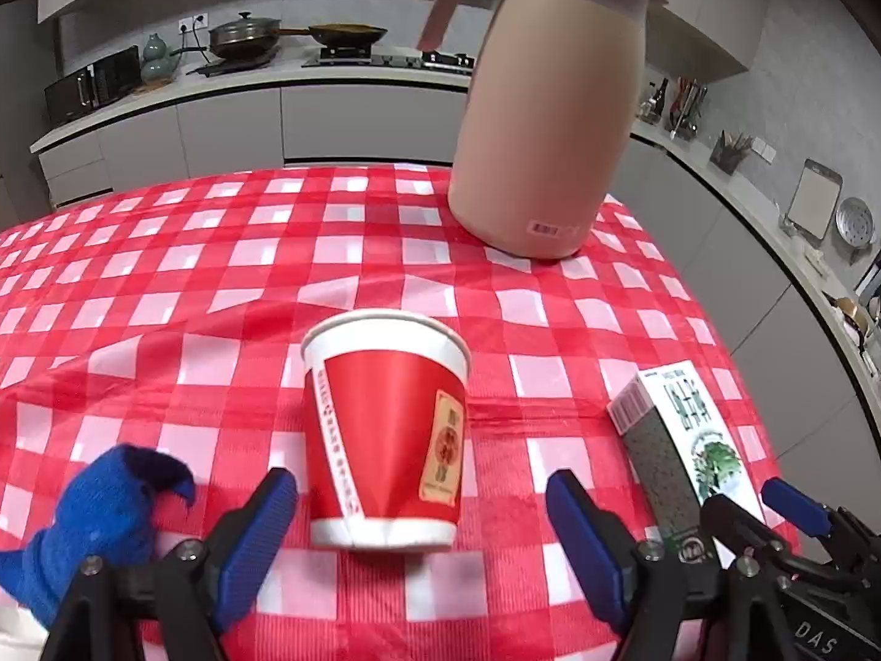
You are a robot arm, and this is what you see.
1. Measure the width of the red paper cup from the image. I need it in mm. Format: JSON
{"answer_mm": 59}
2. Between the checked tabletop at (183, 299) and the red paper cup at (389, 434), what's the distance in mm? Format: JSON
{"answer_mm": 192}
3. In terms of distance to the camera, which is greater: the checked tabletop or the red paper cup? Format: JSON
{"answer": "checked tabletop"}
